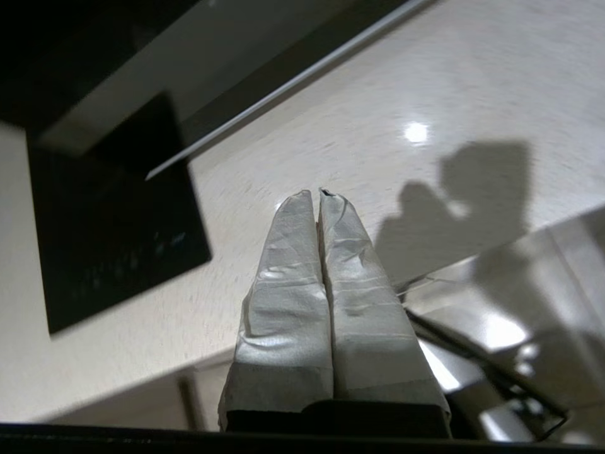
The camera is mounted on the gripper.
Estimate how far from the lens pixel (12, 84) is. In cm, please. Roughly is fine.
29 cm, roughly.
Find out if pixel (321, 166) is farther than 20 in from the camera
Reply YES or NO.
NO
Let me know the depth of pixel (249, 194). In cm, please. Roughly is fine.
44 cm from the camera.
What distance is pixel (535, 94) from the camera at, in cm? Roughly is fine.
It's roughly 33 cm from the lens.
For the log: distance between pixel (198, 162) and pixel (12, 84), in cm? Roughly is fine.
About 22 cm apart.
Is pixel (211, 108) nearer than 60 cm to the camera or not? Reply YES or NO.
YES
